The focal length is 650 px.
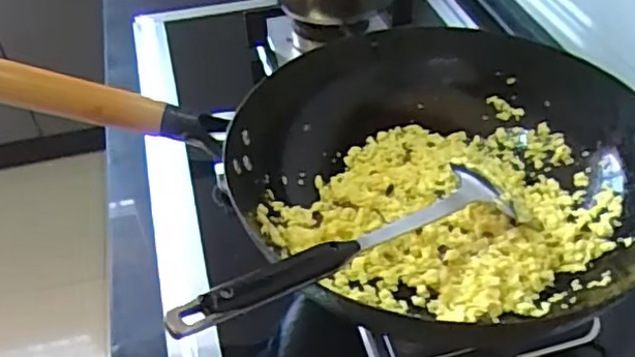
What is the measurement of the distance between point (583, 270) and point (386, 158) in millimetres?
196

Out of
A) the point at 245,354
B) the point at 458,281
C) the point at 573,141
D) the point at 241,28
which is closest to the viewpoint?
the point at 458,281

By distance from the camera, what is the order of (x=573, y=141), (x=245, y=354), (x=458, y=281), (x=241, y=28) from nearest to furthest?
(x=458, y=281) → (x=573, y=141) → (x=245, y=354) → (x=241, y=28)

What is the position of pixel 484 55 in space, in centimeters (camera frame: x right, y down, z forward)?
(15.2, -11.1, 58.4)

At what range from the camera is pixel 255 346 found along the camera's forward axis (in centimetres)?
70.2

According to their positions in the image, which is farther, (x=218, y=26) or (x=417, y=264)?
(x=218, y=26)

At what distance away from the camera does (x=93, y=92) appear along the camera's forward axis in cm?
49.1

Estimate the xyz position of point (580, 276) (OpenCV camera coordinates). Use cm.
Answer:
(20.5, 7.7, 49.5)

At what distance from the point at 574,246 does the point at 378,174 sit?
0.175 meters

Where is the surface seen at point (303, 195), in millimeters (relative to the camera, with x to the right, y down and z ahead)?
(-12, 15, 586)

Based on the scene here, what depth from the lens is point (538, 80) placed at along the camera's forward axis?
0.600m

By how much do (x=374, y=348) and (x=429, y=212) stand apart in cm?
12.7

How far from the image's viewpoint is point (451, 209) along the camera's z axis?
485mm

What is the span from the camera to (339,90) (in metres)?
0.570

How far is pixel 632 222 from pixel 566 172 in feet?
0.296

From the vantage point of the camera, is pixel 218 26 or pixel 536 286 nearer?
pixel 536 286

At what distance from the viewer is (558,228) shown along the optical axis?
0.524 meters

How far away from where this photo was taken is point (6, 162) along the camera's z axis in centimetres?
185.3

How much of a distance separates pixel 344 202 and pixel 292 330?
0.644 ft

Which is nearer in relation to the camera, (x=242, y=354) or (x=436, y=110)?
(x=436, y=110)

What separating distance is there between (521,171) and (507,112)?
0.062m

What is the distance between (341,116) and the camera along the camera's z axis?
59.6 cm

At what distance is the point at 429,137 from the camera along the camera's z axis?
2.070 feet
